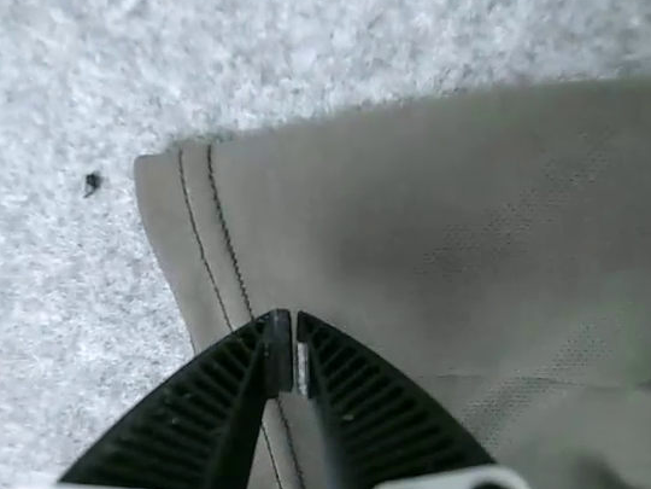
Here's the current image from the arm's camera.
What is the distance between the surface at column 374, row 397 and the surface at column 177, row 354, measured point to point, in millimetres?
About 82 mm.
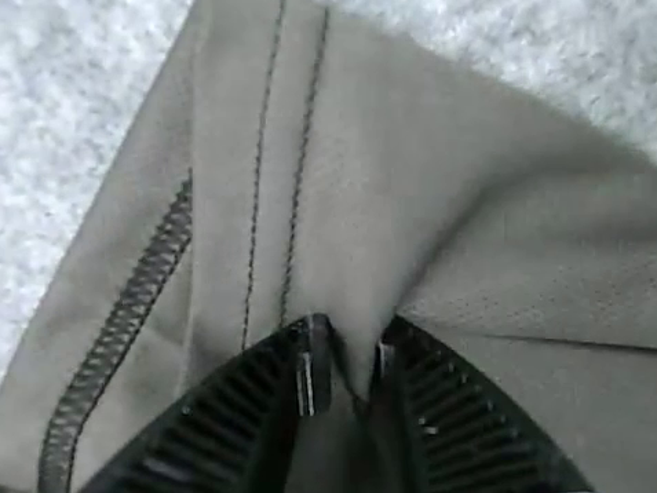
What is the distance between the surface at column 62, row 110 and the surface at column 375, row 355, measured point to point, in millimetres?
About 69 mm.
